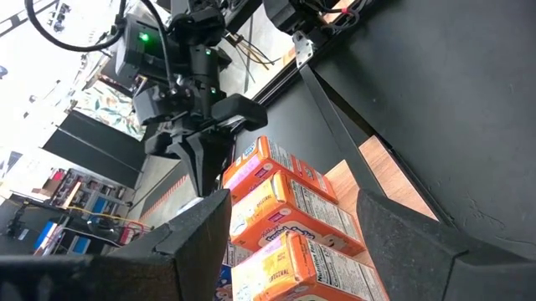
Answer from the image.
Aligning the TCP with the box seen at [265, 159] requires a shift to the left.
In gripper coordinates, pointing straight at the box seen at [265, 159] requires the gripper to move down.
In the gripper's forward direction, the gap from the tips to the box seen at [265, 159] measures 16.4 centimetres.
